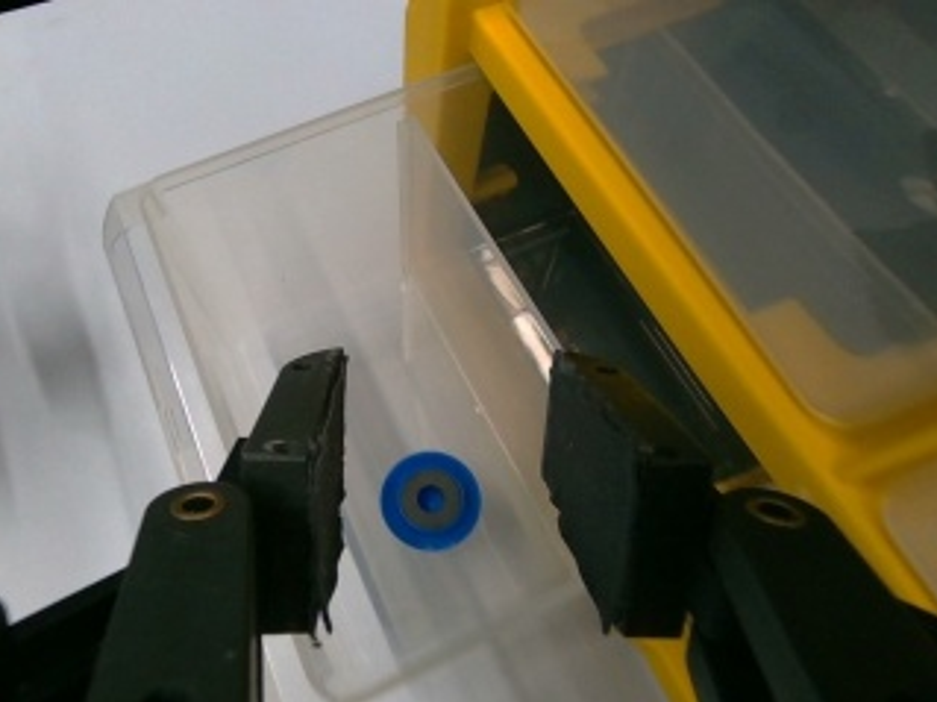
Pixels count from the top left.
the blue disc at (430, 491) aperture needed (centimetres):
3
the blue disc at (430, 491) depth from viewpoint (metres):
0.19
